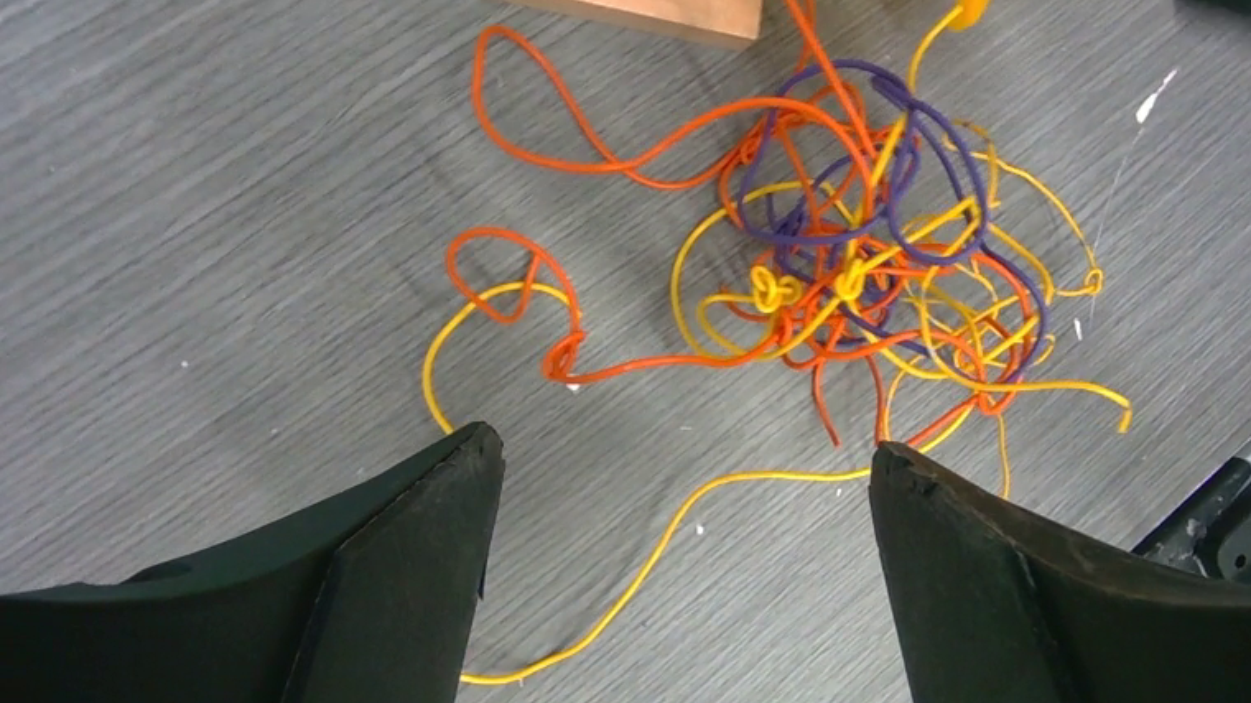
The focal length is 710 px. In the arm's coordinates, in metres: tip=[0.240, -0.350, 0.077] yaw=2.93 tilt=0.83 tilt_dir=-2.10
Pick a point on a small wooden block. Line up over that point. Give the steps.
Small wooden block: pixel (695, 4)
Where the gripper would land: (615, 406)
Error right in the picture ≈ 0.019 m
Error up in the picture ≈ 0.111 m
Picture right, in the arm's axes = (cos(yaw), sin(yaw)) = (cos(2.93), sin(2.93)) = (-0.978, 0.210)
Picture up, in the arm's axes = (-sin(yaw), cos(yaw)) = (-0.210, -0.978)
Move = error right × picture right + error up × picture up = 0.019 × (-0.978, 0.210) + 0.111 × (-0.210, -0.978) = (-0.042, -0.105) m
Goal = tip + move = (0.240, -0.350) + (-0.042, -0.105) = (0.198, -0.455) m
Distance to move = √((-0.042)² + (-0.105)²) = 0.113 m
Lined up before moving (within 0.02 m)? 0.113 ≥ 0.02, so no
